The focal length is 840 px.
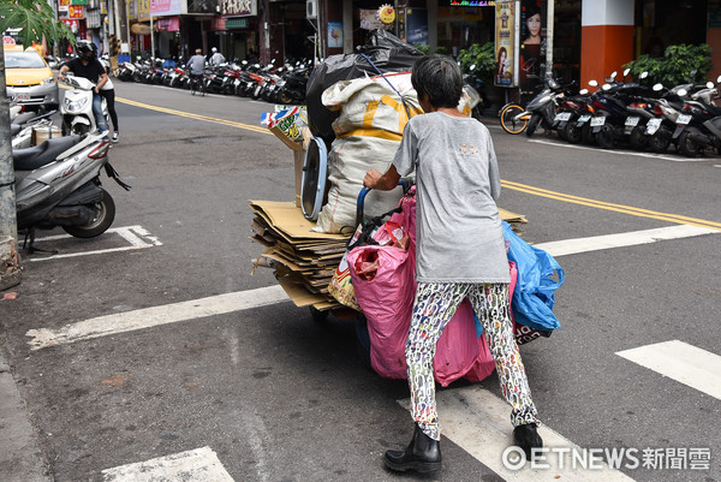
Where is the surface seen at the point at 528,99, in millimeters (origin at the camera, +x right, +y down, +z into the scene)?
(3831, -3240, 19266)

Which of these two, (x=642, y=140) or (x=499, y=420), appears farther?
(x=642, y=140)

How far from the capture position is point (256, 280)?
21.4 feet

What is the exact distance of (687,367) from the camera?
464 cm

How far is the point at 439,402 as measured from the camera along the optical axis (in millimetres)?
4262

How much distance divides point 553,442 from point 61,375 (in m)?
2.70

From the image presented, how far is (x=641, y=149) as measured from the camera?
14.3m

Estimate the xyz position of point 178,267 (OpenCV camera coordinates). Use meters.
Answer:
(-1.50, 0.22, 6.95)

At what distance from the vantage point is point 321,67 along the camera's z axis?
5062mm

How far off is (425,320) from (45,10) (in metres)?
4.12

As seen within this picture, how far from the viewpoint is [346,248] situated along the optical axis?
4.55m

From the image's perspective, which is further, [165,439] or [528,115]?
[528,115]

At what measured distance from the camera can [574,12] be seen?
66.3ft

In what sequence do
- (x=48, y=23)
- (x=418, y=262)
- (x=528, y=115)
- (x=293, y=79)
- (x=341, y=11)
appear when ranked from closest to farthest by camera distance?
(x=418, y=262)
(x=48, y=23)
(x=528, y=115)
(x=293, y=79)
(x=341, y=11)

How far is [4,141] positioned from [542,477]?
16.1ft

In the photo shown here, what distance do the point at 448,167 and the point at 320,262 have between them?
1236mm

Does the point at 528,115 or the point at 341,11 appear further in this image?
the point at 341,11

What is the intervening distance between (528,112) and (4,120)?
1188 cm

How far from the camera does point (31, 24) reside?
5.64 meters

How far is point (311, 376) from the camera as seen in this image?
4.62 meters

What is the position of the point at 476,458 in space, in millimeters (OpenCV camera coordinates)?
(505, 948, 3674)

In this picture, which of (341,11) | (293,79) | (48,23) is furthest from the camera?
(341,11)

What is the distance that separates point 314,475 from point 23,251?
194 inches
